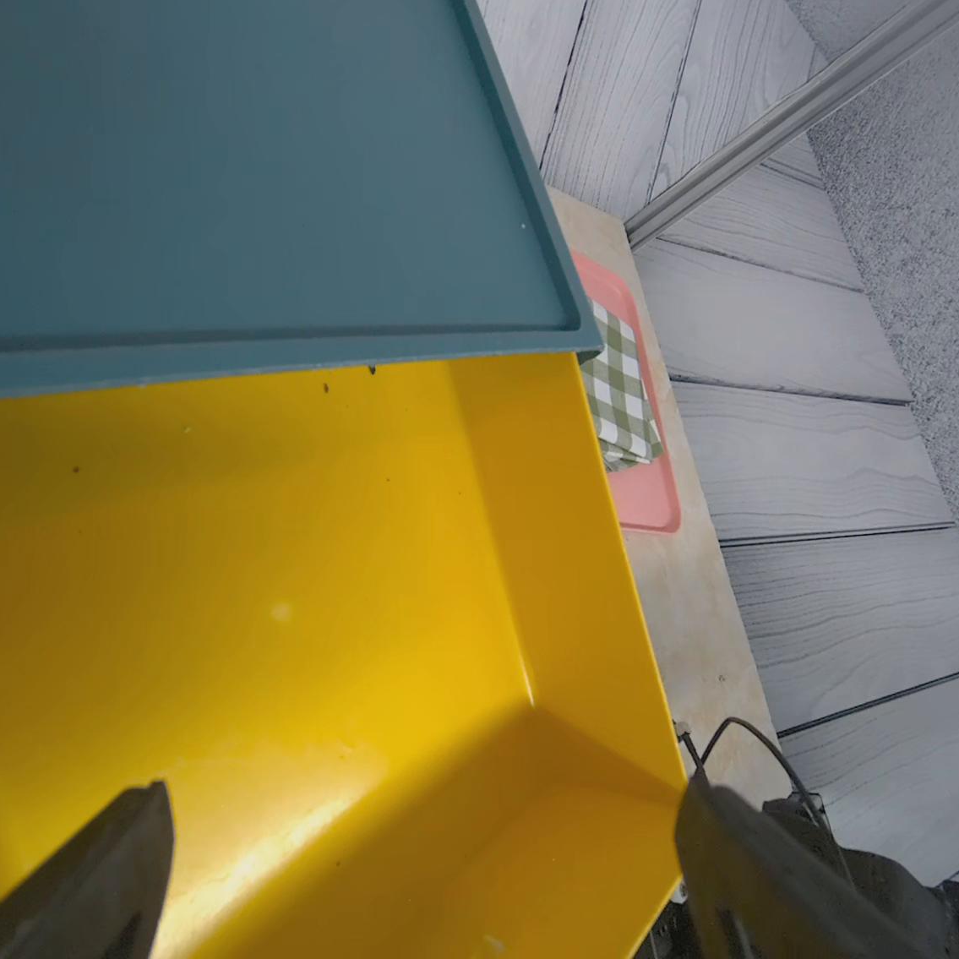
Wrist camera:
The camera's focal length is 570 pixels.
Do you know how far the fingertips are from the yellow drawer located at x=281, y=558? In millimetres, please. No need to be exact. about 96 millimeters
